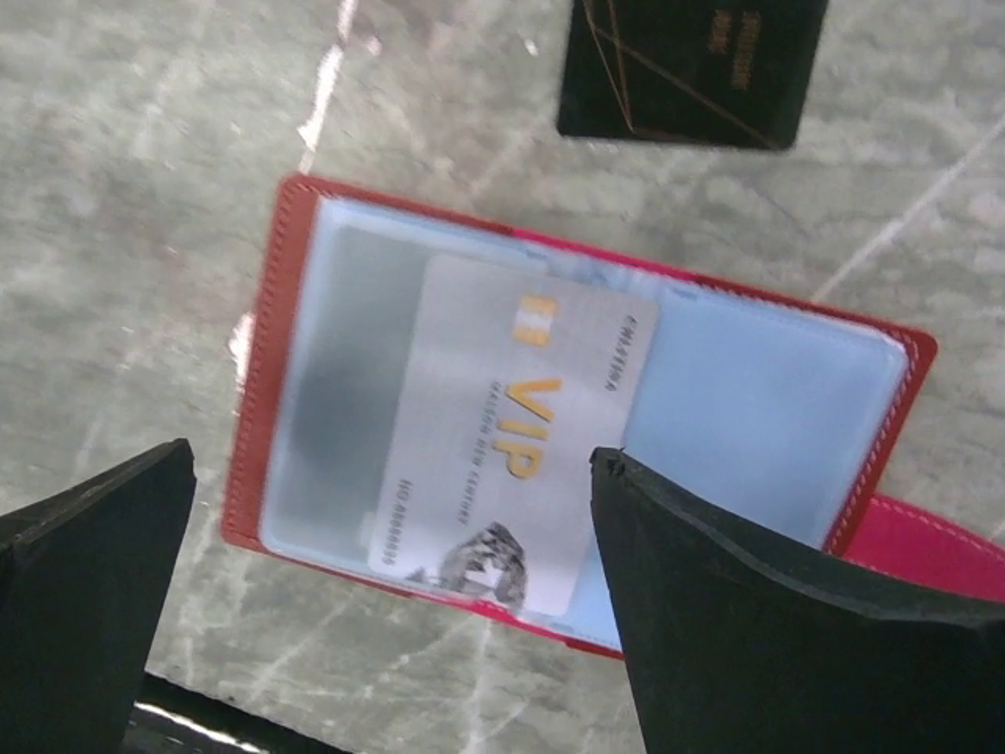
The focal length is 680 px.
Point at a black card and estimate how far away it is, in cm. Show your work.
Location: (694, 65)
Endpoints: (565, 59), (811, 77)
Apparent size = sqrt((811 - 565)**2 + (77 - 59)**2) = 247 px
True size ~ 5.4 cm
Distance = focal length * true size / apparent size = 680 * 5.4 / 247 = 14.9 cm
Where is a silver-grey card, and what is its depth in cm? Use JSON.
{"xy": [522, 426], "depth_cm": 16.9}
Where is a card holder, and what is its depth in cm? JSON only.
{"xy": [275, 362], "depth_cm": 17.7}
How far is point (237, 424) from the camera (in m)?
0.19
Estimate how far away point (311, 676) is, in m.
0.21
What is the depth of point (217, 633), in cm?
20.6
